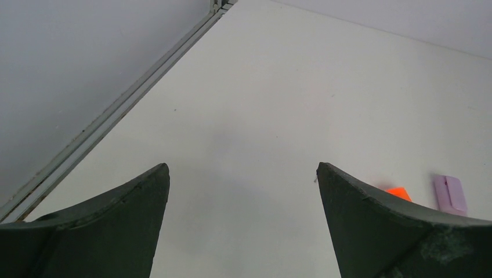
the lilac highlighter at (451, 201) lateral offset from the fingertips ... 23 centimetres right
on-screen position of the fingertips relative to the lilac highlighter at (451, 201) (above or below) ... above
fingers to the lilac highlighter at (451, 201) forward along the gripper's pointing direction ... 4 centimetres
